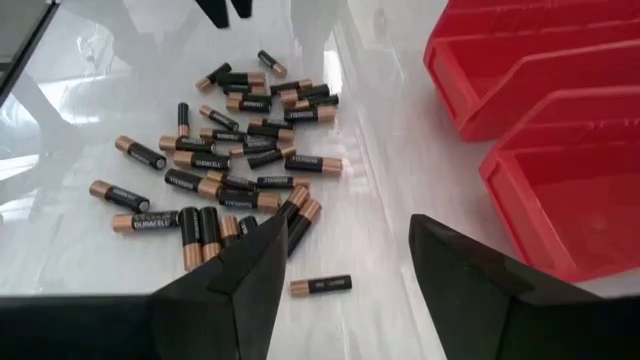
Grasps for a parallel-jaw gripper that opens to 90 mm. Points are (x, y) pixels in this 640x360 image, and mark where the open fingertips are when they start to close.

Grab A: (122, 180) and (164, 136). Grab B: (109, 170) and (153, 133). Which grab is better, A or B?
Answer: B

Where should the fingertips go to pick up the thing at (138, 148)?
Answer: [[124, 177], [157, 135]]

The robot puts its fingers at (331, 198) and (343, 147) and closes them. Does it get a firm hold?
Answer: Yes

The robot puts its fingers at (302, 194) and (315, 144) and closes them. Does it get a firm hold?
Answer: No

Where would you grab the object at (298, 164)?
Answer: [[311, 185], [314, 152]]

